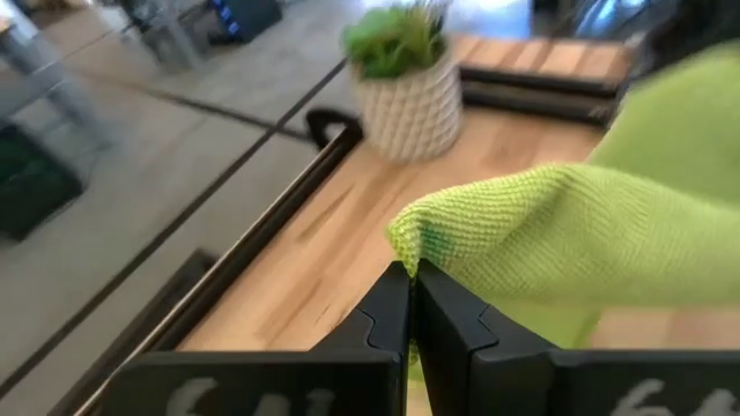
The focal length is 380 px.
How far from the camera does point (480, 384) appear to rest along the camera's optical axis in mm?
55

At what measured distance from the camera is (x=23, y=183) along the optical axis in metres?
2.01

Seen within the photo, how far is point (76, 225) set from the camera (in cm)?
202.7

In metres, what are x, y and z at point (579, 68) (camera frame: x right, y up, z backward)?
(0.295, 0.205, -0.532)

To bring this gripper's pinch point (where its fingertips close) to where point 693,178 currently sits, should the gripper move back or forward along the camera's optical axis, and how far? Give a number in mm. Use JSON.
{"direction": "forward", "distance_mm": 37}

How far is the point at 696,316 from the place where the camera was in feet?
0.99

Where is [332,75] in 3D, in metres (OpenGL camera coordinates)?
(-0.265, 0.875, -2.400)

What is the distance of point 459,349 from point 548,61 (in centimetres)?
60.9

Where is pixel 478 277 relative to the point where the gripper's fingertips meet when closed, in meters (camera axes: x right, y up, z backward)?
(0.023, -0.002, -0.011)

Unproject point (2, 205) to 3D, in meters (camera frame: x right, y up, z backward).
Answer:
(-1.967, 0.036, -1.968)

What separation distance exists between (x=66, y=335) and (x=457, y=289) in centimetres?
203.1

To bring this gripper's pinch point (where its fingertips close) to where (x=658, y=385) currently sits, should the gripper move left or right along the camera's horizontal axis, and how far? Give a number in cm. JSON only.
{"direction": "right", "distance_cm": 1.7}

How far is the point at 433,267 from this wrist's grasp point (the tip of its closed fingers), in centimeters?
1.2

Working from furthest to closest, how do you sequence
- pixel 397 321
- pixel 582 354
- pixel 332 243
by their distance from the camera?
pixel 332 243 > pixel 397 321 > pixel 582 354

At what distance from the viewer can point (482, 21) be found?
235.1 cm

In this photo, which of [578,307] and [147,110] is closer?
[578,307]

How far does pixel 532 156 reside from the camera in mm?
456

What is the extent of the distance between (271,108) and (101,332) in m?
1.48

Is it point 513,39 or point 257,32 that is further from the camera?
point 257,32

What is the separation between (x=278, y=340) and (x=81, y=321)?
5.570ft

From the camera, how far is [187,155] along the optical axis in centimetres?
220.9

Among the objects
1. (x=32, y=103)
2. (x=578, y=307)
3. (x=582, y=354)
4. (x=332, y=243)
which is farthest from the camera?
(x=32, y=103)

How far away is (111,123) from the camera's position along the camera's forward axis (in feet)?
8.94

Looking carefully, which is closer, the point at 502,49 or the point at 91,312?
the point at 502,49

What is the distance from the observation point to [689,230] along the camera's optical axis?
12.7cm

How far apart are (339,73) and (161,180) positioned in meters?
1.25

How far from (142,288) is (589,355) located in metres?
1.92
